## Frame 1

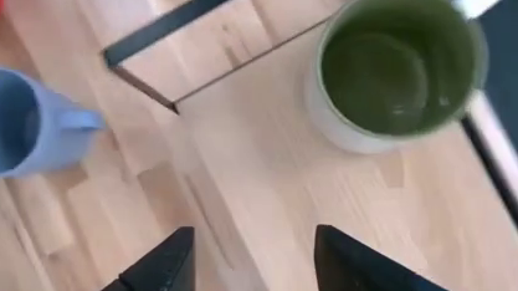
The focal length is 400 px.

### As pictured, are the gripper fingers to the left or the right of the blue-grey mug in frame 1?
Right.

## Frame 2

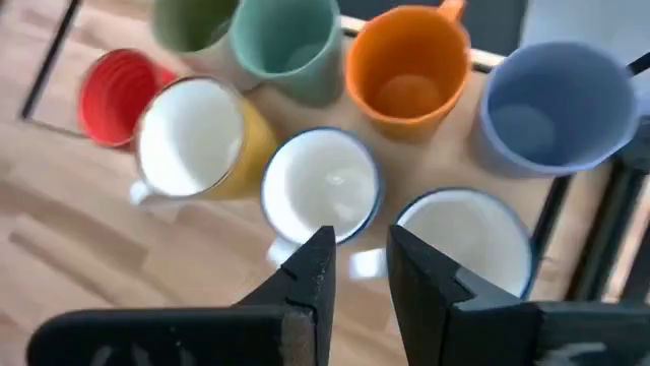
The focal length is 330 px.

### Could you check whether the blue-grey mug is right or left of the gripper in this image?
Right.

